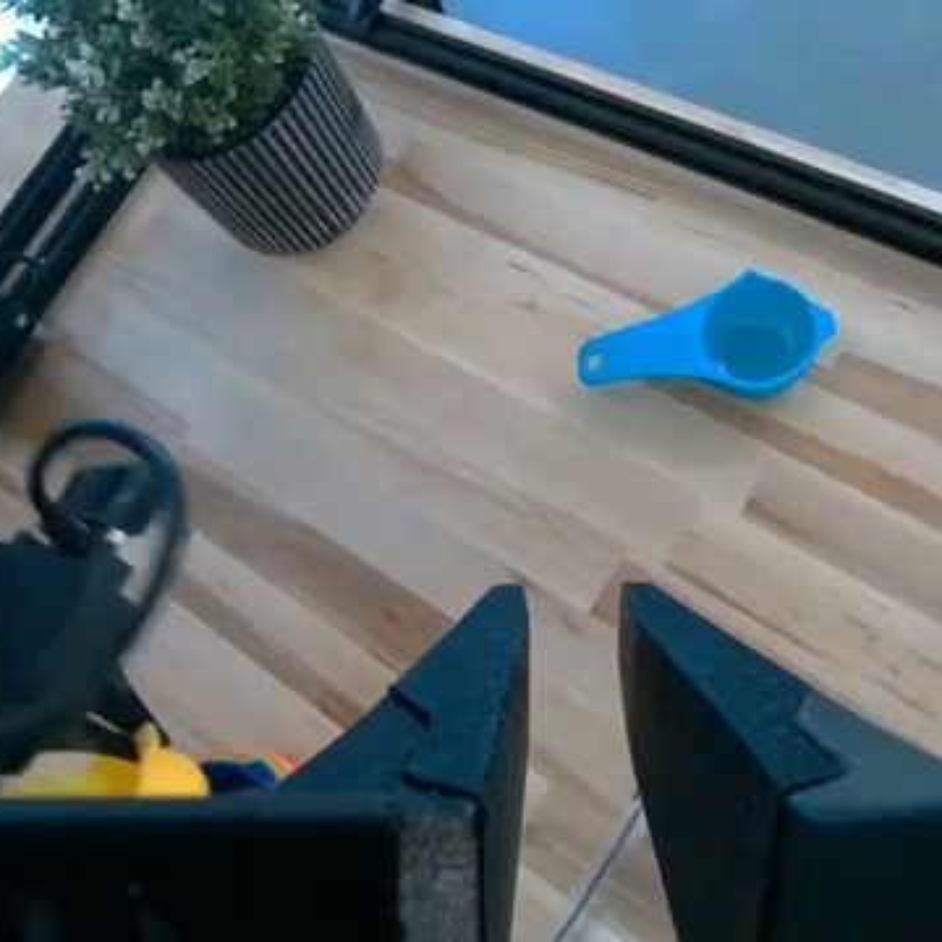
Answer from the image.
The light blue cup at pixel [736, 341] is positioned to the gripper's right.
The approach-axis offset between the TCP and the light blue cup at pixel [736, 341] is 38.2cm.
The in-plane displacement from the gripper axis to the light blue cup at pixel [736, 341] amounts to 12.2cm to the right and 4.3cm down.
